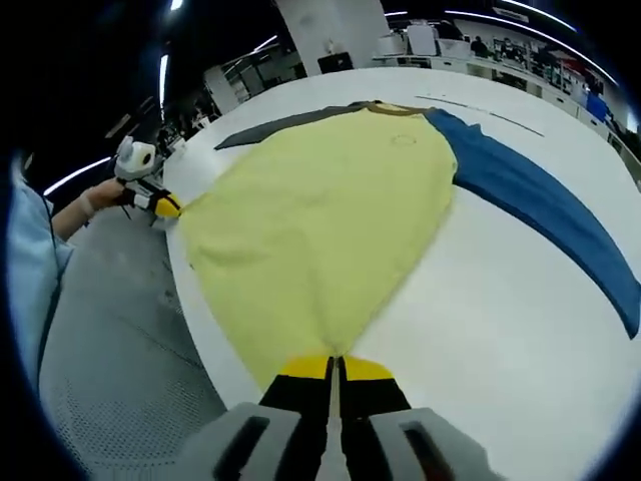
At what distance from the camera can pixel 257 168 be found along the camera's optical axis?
0.947 feet

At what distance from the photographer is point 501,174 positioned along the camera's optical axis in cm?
16.3

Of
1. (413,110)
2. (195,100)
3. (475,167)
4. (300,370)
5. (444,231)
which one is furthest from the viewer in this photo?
(195,100)

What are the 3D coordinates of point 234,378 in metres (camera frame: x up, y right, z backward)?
(-0.093, -0.073, -0.129)

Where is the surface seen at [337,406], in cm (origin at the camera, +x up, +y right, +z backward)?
(-8.8, 0.3, -10.2)

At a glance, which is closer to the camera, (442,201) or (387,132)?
(442,201)

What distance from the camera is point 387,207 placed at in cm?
16.9

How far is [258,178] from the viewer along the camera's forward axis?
268 mm

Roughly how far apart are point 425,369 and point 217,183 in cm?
38.8

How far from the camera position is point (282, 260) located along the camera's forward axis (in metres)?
0.17

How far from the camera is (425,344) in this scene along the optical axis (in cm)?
10.6

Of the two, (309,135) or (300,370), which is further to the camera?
(309,135)

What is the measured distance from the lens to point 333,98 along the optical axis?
0.45 metres

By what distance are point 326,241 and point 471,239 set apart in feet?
0.38

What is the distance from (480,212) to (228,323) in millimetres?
233

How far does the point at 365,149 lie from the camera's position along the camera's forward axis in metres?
0.23

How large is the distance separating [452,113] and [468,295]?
339mm
